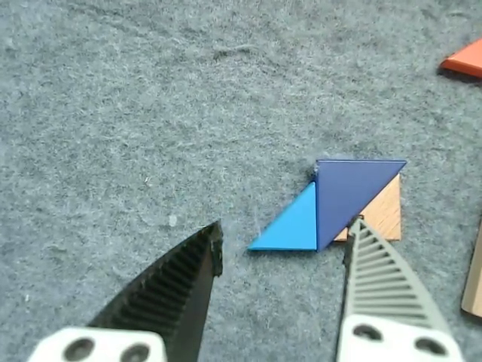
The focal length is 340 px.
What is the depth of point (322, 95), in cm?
18.6
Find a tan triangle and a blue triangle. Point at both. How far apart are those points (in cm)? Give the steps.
Tan triangle: pixel (382, 214), depth ≈ 17.3 cm
Blue triangle: pixel (291, 231), depth ≈ 17.0 cm
Gap across the image ≈ 4.7 cm
Depth gap = 17.3 − 17.0 = 0.3 cm
Total distance = √(gap across the image² + depth gap²) = √(4.7² + 0.3²) = 4.7 cm
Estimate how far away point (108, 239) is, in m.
0.176
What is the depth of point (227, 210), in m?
0.179
